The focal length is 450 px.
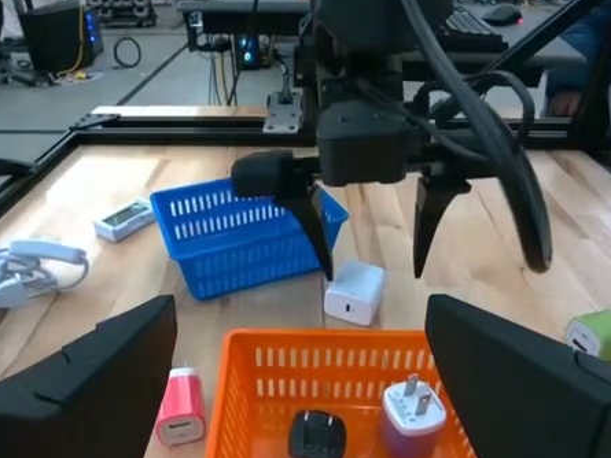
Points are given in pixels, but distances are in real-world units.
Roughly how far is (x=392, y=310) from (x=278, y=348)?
136mm

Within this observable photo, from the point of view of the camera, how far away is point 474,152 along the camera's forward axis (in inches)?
10.42

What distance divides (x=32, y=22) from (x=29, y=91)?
592mm

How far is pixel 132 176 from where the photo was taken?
0.557 meters

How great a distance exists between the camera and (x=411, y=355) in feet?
0.878

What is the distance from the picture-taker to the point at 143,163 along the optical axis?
23.18 inches

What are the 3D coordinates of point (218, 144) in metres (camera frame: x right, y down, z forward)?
(-0.128, -0.123, 0.644)

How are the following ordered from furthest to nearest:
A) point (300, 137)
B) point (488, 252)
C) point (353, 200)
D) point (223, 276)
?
point (300, 137) → point (353, 200) → point (488, 252) → point (223, 276)

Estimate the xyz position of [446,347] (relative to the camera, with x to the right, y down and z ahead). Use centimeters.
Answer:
(3.0, 2.6, 9.9)

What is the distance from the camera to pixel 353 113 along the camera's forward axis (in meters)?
0.245

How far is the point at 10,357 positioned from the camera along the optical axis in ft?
1.012

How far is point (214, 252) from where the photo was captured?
33.7 centimetres

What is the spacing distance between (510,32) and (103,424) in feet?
3.571

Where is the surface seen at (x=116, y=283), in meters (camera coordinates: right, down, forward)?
(-0.170, 0.049, 0.383)

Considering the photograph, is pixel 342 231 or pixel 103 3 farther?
pixel 103 3

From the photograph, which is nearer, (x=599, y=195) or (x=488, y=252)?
(x=488, y=252)

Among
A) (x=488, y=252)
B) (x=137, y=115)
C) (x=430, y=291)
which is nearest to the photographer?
(x=430, y=291)

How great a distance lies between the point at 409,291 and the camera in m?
0.389

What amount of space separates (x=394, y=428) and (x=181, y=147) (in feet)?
1.678

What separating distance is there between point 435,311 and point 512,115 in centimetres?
71.0

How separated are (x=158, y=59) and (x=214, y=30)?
3.968 metres

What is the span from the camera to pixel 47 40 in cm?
380.6

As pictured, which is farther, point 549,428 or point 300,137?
point 300,137
